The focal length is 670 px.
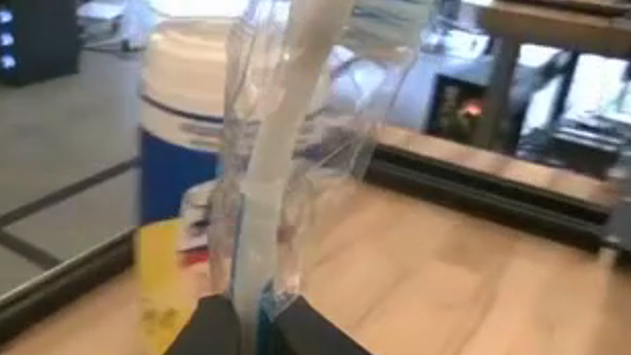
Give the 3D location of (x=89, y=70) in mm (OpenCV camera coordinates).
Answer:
(-1411, -669, 3992)

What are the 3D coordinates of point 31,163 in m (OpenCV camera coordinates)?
(-1.217, -0.065, 2.695)

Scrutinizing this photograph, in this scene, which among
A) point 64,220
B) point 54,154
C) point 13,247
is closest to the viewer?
point 13,247

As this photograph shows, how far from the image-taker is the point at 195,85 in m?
0.33

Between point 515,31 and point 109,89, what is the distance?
2.49 meters

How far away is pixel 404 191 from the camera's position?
72.4cm

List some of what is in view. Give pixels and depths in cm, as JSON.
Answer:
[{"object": "wrapped toothbrush", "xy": [324, 60], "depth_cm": 9.9}]

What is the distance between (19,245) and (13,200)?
353 mm

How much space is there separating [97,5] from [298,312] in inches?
202.21

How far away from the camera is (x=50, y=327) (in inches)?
17.19

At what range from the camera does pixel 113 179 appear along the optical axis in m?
2.65

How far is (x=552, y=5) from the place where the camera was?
1936mm

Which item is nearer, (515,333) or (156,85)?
(156,85)

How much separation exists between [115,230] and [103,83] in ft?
5.85

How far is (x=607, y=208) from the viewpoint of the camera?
697mm

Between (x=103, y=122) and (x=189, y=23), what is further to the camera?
(x=103, y=122)

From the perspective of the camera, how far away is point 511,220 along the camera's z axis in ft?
2.24

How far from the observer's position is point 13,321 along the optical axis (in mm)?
421
